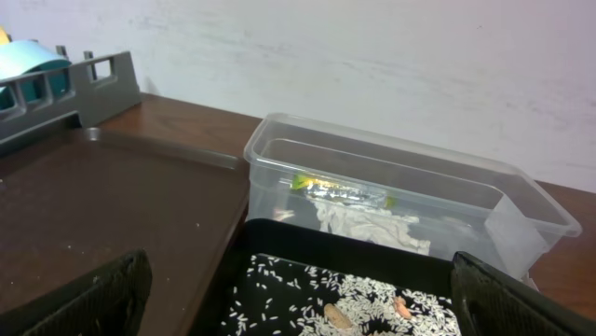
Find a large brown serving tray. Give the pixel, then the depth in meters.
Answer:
[111,205], 0.338 meters

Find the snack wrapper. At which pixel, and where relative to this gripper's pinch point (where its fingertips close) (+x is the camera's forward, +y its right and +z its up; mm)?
[340,189], offset (193, 43, 13)

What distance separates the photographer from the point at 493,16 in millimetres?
474

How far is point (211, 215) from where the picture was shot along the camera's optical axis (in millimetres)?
351

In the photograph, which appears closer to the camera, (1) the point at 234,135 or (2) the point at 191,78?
(1) the point at 234,135

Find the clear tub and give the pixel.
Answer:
[400,195]

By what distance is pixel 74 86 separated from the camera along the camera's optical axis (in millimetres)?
441

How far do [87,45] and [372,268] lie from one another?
2.275 ft

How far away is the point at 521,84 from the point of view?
51.3 cm

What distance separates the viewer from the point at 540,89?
51.1 centimetres

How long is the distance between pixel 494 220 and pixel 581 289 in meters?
0.191

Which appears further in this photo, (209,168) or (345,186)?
(209,168)

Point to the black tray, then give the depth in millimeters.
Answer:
(278,237), 309 millimeters

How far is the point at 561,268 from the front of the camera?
1.246ft

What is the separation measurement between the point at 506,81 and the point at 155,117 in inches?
24.46

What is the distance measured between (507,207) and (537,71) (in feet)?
0.941

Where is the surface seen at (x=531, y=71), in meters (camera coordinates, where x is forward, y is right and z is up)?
(0.501, 0.395, 0.159)

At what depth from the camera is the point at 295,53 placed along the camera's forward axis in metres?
0.550

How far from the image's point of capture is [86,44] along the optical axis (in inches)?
24.30

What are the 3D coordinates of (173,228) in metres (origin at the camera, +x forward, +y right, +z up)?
(0.325, -0.131, -0.066)

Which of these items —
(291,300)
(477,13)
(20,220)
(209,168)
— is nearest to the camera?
(291,300)
